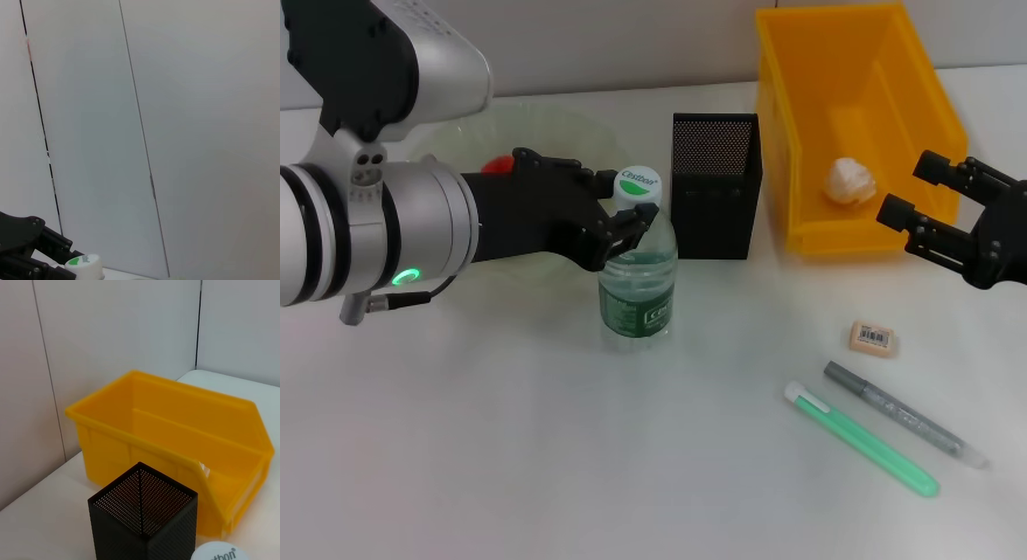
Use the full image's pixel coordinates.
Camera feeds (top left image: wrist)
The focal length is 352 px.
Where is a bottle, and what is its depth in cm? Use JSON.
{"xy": [86, 267], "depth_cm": 30.7}
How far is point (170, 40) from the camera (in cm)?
60.8
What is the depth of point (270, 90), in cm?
49.3
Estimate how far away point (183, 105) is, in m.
0.608
